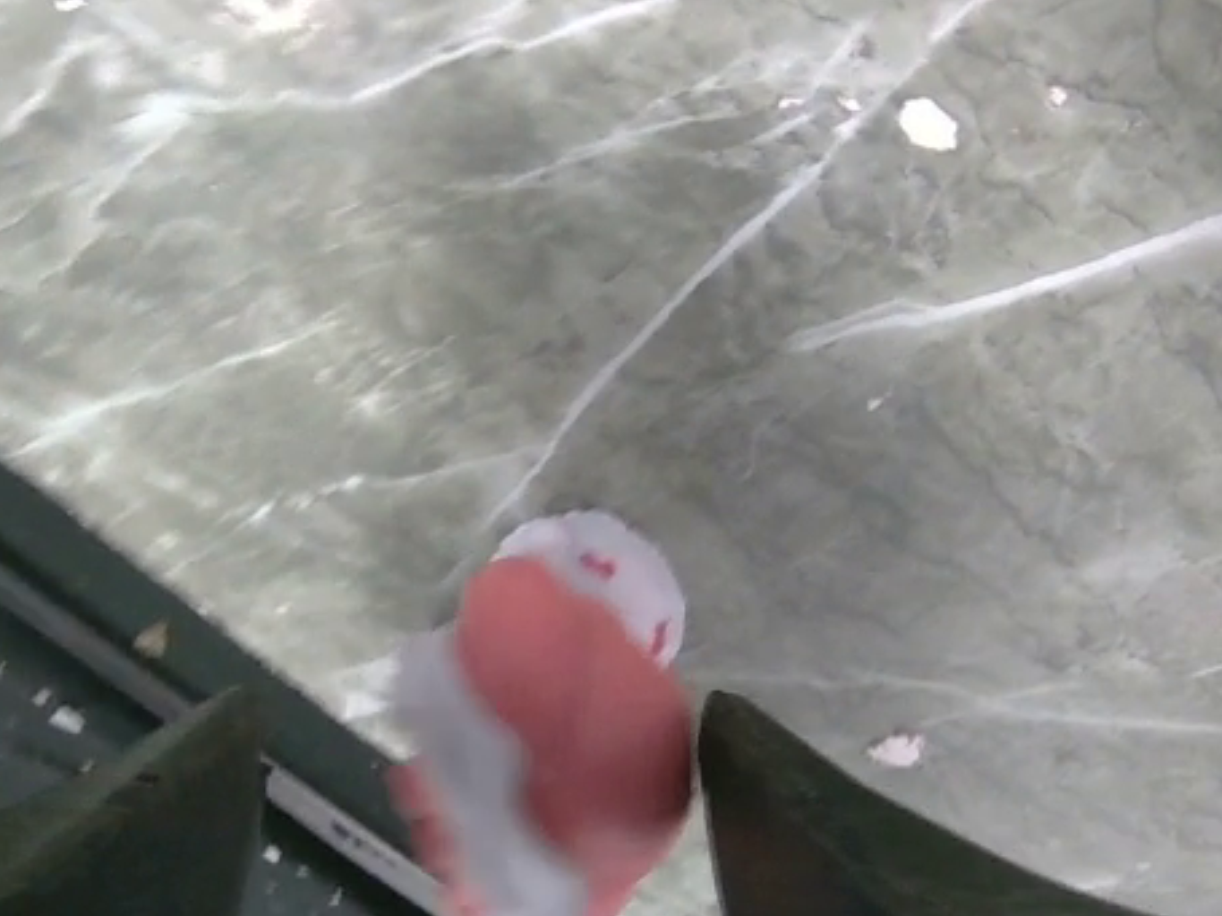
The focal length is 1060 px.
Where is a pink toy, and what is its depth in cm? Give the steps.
Position in the image: (546, 783)
Edge pixels: (409, 734), (691, 734)
Size in the image = 691 − 409 = 282 px
Real size ≈ 3.6 cm
Depth = focal length × real size / size in the image = 1060 × 3.6 / 282 = 13.5 cm
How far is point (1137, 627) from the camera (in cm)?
17.3
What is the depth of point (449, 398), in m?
0.159
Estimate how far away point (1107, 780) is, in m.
0.191
